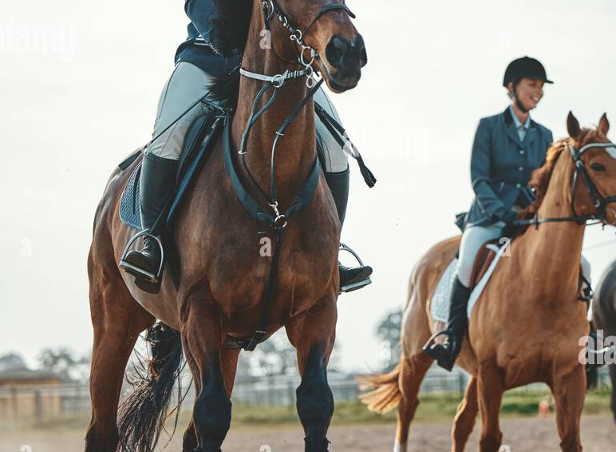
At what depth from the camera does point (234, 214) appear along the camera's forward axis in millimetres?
5937

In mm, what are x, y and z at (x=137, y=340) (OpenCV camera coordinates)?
(-1163, 782, 8316)

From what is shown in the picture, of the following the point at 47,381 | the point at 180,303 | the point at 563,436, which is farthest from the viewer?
the point at 47,381

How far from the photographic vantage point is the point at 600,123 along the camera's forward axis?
9.77 meters

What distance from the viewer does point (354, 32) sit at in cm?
510

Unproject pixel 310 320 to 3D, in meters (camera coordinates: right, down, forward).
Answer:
(0.01, 0.47, 5.94)

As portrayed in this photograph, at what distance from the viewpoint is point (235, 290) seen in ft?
19.1

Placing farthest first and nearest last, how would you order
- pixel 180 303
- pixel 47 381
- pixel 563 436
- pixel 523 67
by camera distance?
pixel 47 381 > pixel 523 67 > pixel 563 436 > pixel 180 303

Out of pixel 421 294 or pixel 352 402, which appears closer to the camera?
pixel 421 294

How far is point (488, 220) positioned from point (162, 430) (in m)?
3.68

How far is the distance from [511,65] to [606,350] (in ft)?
9.83

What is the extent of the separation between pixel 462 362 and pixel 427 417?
14.6 m

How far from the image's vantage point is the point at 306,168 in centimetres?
599

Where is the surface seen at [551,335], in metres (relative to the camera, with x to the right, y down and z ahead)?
(1.91, 0.86, 9.32)

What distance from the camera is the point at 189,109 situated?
6608 millimetres

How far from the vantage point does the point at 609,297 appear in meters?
14.2

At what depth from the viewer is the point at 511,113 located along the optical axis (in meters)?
10.8

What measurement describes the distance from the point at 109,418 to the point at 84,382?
26.1 meters

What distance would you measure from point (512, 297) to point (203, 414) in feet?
14.7

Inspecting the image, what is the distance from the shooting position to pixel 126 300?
785 centimetres

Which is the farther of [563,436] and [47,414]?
[47,414]

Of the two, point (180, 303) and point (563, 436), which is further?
point (563, 436)

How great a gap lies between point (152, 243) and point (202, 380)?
34.7 inches
